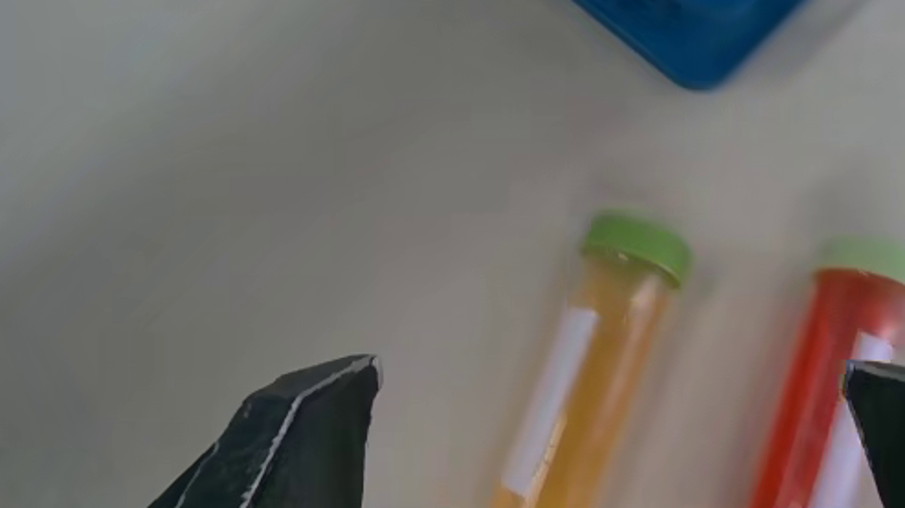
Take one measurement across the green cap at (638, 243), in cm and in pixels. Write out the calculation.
Real size ≈ 3.3 cm
Edge pixels: (591, 225), (691, 264)
Size in pixels = sqrt((691 - 591)^2 + (264 - 225)^2) = 107 px
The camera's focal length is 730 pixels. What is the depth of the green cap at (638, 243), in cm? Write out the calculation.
Distance = focal length * real size / size in pixels = 730 * 3.3 / 107 = 22.5 cm
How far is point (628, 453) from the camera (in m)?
0.23
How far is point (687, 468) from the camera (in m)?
0.23
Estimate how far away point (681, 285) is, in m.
0.22
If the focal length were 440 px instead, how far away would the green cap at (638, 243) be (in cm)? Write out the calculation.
Distance = focal length * real size / size in pixels = 440 * 3.3 / 107 = 13.6 cm
